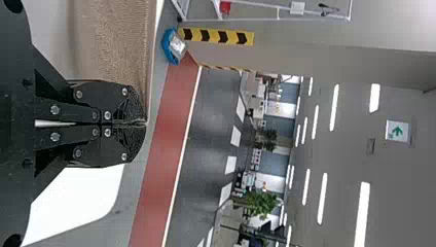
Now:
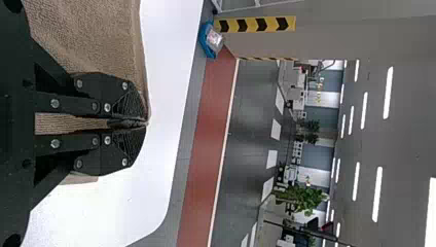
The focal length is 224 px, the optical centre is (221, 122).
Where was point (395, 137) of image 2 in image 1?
[338, 147]
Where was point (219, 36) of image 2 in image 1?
[182, 44]
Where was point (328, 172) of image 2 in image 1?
[283, 178]
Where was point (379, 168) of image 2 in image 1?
[325, 174]
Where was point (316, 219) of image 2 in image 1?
[269, 223]
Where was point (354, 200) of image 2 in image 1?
[304, 204]
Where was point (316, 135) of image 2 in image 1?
[273, 143]
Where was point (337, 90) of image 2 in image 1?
[294, 102]
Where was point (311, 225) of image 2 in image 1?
[264, 229]
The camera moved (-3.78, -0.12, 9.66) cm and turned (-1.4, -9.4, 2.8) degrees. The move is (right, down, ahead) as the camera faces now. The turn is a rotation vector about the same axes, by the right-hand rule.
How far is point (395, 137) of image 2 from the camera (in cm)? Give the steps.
In image 1: (338, 147)
Lens distortion: small
Corrected for the turn = (338, 147) rotated by (1.4, 9.4, -2.8) degrees = (390, 137)
Parallax in x = 390 - 395 = -5 px, too small to triangulate
Depth by eye ~ 467.7 cm
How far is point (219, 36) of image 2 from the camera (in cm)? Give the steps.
In image 1: (182, 44)
Lens distortion: small
Corrected for the turn = (182, 44) rotated by (1.4, 9.4, -2.8) degrees = (215, 40)
Parallax in x = 215 - 219 = -4 px, too small to triangulate
Depth by eye ~ 209.3 cm
